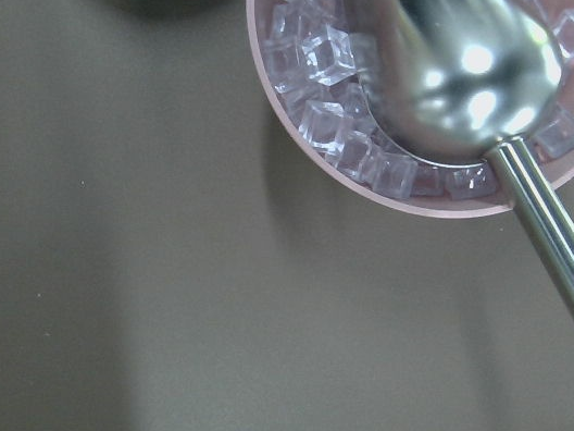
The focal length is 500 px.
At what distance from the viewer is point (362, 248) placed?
0.335 meters

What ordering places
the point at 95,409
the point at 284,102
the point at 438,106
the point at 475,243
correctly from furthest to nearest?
the point at 475,243, the point at 95,409, the point at 284,102, the point at 438,106

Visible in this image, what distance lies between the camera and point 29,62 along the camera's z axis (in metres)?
0.310

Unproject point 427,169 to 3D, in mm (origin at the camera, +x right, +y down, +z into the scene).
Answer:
(73, -24, 265)

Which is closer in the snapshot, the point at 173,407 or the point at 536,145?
the point at 536,145

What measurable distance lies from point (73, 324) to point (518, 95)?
281mm

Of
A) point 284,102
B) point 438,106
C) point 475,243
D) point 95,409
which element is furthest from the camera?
point 475,243

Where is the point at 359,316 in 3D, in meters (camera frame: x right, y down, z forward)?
(0.048, 0.066, 0.334)

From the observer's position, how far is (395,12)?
257 mm

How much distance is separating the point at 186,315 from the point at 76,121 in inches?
5.55

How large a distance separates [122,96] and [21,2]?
0.085 meters

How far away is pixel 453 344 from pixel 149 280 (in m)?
0.206

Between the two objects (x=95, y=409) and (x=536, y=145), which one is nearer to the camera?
(x=536, y=145)

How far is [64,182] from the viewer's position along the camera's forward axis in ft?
1.022

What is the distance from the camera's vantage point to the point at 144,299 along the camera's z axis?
0.317 m

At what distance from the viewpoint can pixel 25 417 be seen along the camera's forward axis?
0.307 metres

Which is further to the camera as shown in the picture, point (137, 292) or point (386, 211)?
point (386, 211)

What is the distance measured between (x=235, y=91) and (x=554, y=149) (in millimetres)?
189

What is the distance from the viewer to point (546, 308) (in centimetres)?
35.1

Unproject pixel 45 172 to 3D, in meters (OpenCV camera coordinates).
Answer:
(-0.152, -0.027, 0.310)

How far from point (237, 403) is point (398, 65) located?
0.225 metres

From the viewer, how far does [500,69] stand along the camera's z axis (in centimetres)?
23.2

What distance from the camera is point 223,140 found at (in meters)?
0.324
